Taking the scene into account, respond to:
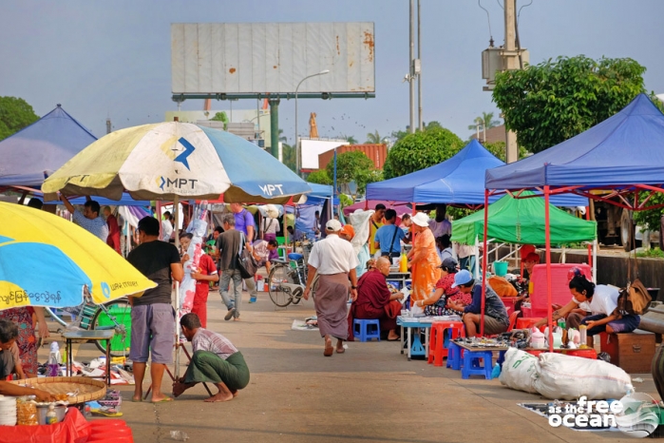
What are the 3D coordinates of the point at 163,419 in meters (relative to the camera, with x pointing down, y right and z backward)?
(1.87, -1.59, -8.38)

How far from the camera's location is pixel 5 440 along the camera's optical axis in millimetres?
6165

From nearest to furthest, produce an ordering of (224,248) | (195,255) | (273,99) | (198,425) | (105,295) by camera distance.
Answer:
(105,295), (198,425), (195,255), (224,248), (273,99)

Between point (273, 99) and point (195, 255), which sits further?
point (273, 99)

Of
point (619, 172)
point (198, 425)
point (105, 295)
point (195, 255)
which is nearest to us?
point (105, 295)

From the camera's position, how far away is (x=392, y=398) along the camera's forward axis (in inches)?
371

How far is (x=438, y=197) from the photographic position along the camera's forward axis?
17.2 metres

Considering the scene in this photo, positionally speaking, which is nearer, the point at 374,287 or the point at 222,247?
the point at 374,287

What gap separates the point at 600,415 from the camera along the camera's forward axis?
8214mm

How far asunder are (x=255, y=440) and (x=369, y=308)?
22.9 feet

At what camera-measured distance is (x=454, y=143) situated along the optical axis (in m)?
34.2

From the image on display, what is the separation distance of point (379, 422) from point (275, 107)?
4773 cm

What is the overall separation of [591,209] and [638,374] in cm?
649

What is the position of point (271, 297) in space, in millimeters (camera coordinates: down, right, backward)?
(1691, -1361, -19890)

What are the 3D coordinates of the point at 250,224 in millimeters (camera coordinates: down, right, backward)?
(83, -2040, -22190)

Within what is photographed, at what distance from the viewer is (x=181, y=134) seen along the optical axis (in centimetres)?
929

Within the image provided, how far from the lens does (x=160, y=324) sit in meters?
9.09

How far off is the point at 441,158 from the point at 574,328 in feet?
71.2

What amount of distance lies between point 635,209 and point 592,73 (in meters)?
9.00

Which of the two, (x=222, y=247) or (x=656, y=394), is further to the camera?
(x=222, y=247)

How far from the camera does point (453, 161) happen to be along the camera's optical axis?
1901cm

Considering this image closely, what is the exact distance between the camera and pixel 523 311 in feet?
47.9

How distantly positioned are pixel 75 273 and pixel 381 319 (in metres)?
9.62
